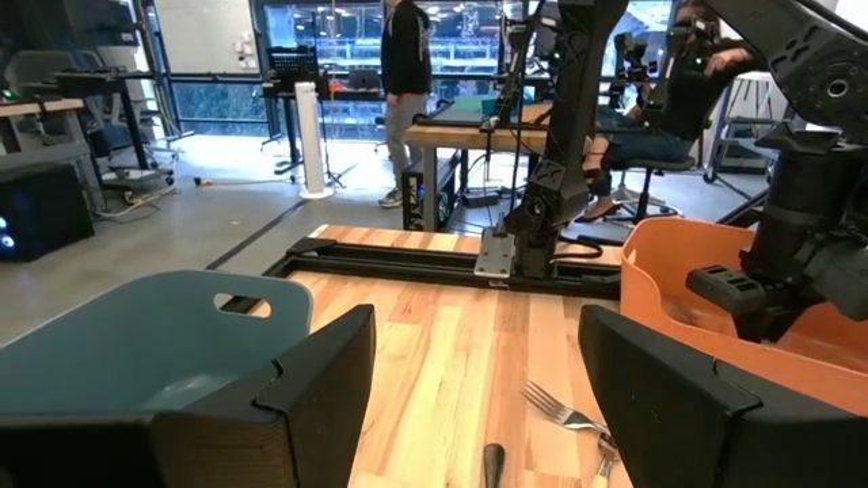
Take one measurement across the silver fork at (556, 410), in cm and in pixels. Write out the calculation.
True size: about 6.9 cm
Edges: (522, 389), (588, 429)
Apparent size = sqrt((588 - 522)^2 + (429 - 389)^2) = 77 px
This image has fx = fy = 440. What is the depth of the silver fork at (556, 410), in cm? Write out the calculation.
Distance from the camera = focal length * true size / apparent size = 440 * 6.9 / 77 = 39.4 cm
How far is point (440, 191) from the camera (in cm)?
234.8
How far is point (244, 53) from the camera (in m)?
4.322
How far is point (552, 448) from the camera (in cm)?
36.5
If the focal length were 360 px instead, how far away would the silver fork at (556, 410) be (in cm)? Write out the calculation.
Distance from the camera = focal length * true size / apparent size = 360 * 6.9 / 77 = 32.3 cm
